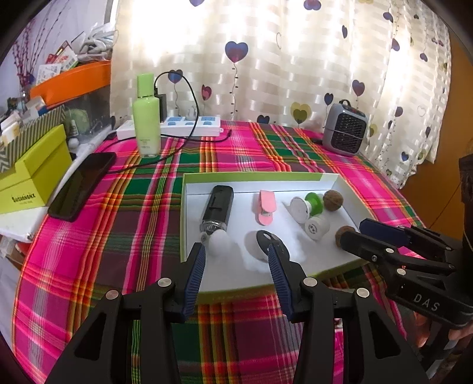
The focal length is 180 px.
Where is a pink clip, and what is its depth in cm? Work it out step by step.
Pixel: (266, 206)
Opposite edges: (266, 225), (268, 190)
Span in the image = sqrt((268 - 266)**2 + (225 - 190)**2) = 35 px
Physical span ~ 4.4 cm
Distance from the camera = focal length * physical span / span in the image = 180 * 4.4 / 35 = 22.6 cm
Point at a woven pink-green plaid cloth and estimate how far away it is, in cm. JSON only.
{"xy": [122, 243], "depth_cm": 17.2}
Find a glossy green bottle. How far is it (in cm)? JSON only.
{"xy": [147, 119], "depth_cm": 25.5}
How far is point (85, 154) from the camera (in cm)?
31.4
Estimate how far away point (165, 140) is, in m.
0.361
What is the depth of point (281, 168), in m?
0.312
